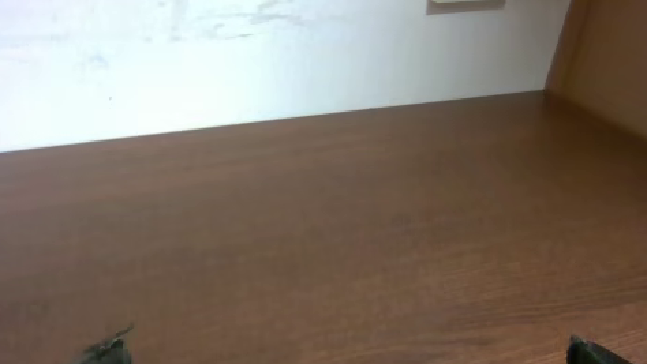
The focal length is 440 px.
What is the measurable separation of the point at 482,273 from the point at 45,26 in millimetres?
517

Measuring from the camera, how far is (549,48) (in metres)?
0.68

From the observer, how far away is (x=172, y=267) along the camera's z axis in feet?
1.19

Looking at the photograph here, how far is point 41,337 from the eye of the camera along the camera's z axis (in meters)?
0.30

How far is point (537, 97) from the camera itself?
69.0 cm

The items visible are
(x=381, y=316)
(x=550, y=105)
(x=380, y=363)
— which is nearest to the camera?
(x=380, y=363)

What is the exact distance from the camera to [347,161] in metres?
0.51

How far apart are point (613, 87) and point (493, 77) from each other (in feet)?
0.55

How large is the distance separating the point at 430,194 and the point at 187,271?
243 millimetres

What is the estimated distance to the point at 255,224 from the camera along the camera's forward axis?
410 millimetres

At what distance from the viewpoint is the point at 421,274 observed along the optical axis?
34.4 centimetres

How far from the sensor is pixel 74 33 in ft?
1.69

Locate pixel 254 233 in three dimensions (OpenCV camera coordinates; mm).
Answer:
(-60, 46, 398)

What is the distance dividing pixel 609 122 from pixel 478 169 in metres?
0.27

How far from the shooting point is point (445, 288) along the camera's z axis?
1.086ft

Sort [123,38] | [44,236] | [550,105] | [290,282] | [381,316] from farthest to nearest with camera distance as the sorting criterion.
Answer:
[550,105]
[123,38]
[44,236]
[290,282]
[381,316]

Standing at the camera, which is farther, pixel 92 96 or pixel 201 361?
pixel 92 96

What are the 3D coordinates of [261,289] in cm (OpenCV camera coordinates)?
(-4.6, 8.2, 33.7)

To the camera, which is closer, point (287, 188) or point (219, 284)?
point (219, 284)

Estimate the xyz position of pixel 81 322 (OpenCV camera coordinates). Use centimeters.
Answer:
(-16.9, 9.8, 31.5)

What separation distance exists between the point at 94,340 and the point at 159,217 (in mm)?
143

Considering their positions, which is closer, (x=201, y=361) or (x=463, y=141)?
(x=201, y=361)

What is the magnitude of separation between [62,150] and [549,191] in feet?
1.85
